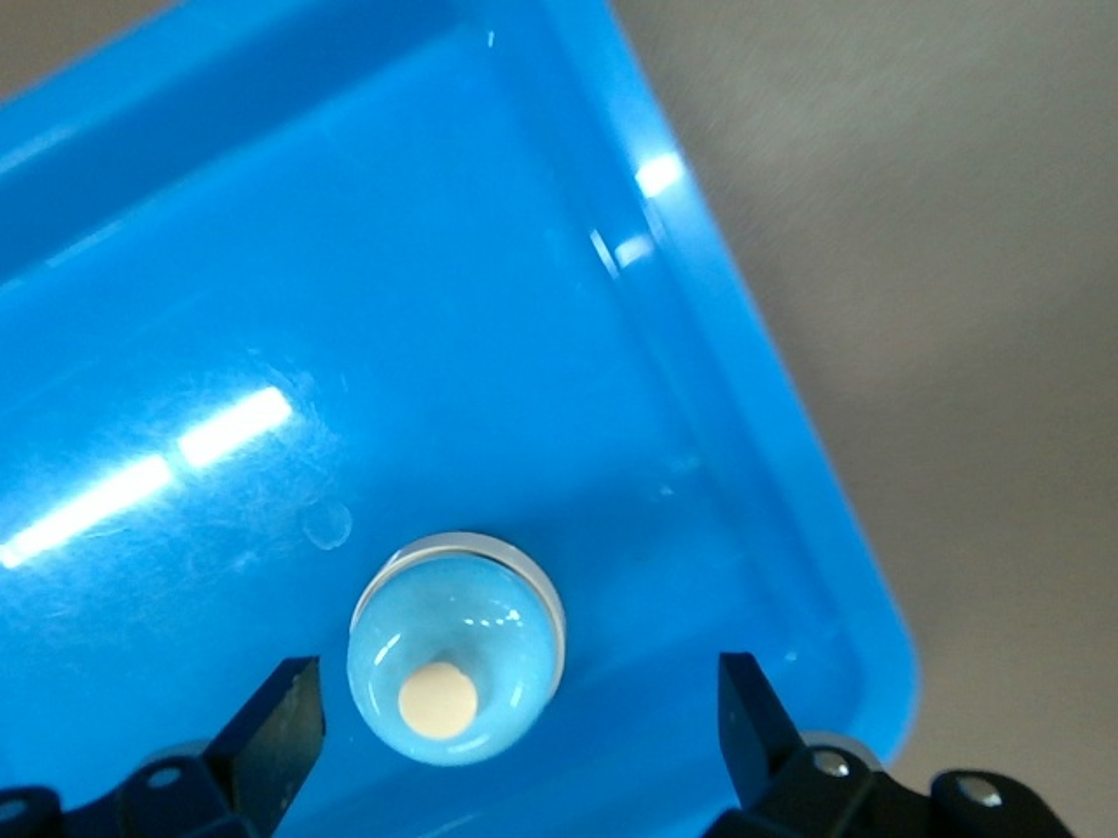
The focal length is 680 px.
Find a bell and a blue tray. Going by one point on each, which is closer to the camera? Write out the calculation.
Bell: at (456, 652), depth ≈ 17.9 cm
Blue tray: at (159, 262), depth ≈ 20.0 cm
Compare the depths: 17.9 < 20.0
Closer: bell
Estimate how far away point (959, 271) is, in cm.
20.3
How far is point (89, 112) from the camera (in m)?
0.16
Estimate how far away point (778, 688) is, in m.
0.21
